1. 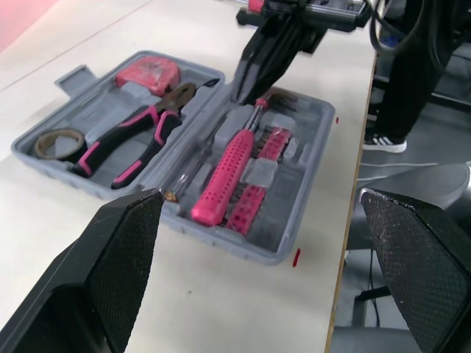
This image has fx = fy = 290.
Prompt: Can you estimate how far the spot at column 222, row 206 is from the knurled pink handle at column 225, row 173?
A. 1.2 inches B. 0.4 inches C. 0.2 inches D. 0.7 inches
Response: A

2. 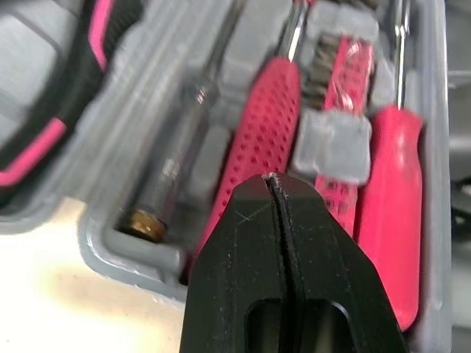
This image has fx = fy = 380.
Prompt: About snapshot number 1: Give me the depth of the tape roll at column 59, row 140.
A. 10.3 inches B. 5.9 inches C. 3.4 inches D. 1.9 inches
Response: A

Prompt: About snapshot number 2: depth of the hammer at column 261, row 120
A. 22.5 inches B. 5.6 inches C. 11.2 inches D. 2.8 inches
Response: B

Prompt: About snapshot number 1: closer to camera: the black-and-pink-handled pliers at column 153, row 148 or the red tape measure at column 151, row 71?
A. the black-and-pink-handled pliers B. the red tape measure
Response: A

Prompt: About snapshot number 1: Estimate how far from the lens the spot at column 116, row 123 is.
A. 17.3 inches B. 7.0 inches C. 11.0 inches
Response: C

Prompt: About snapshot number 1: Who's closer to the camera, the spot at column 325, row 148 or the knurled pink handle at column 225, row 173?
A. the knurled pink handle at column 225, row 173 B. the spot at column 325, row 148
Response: A

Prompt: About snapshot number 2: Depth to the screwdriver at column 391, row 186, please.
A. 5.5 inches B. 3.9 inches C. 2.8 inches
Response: A

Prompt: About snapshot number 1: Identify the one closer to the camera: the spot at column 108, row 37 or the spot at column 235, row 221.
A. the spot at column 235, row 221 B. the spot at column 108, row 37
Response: A

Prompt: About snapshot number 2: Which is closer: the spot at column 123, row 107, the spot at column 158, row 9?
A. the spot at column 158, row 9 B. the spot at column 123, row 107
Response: B

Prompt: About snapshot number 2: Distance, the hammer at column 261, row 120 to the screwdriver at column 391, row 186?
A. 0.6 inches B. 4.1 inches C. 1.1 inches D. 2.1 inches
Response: D

